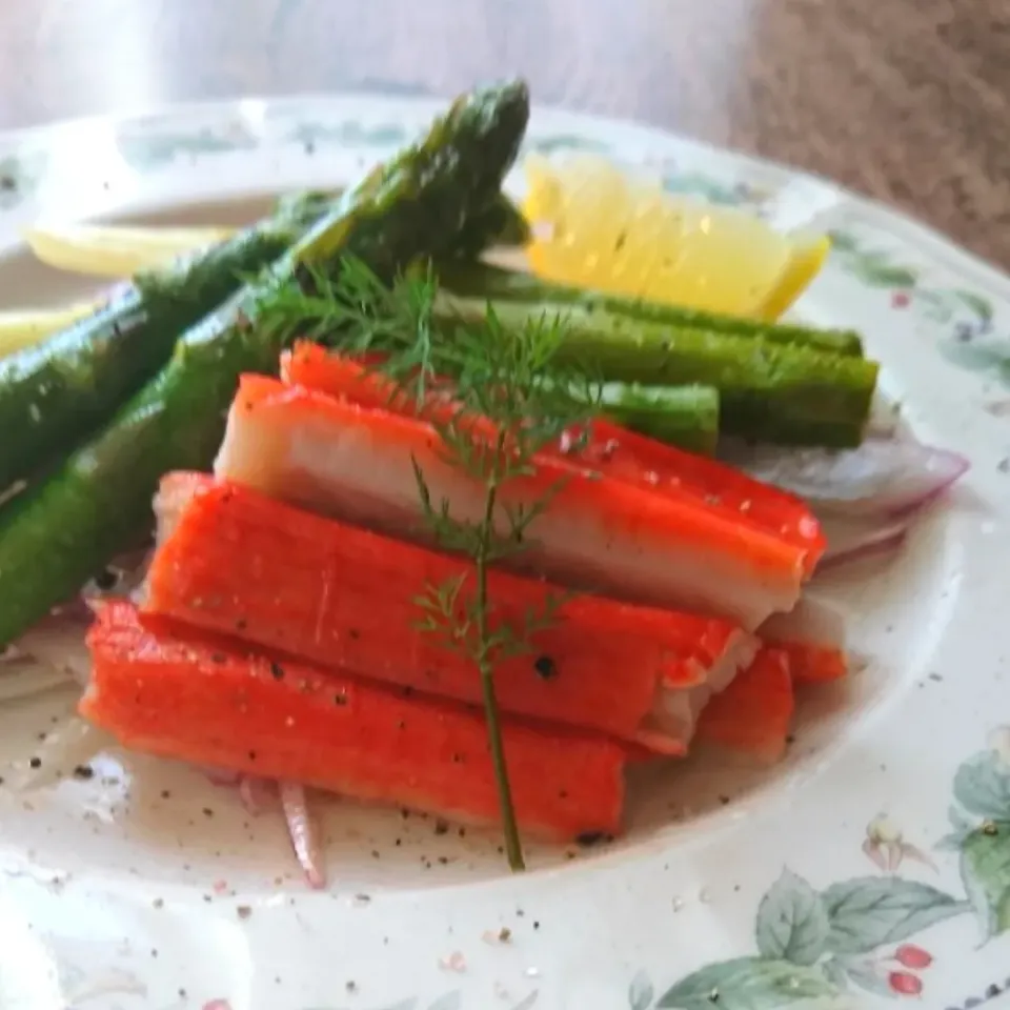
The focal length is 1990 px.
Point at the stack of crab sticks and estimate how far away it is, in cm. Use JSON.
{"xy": [397, 697], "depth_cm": 25.4}
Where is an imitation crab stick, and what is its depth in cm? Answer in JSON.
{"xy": [382, 612], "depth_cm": 25.2}
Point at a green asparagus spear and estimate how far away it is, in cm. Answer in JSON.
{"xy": [718, 364], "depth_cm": 28.5}
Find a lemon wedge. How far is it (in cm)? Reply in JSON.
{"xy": [660, 242], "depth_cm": 31.6}
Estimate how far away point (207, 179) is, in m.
0.348
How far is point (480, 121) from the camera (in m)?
0.308
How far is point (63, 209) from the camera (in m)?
0.337
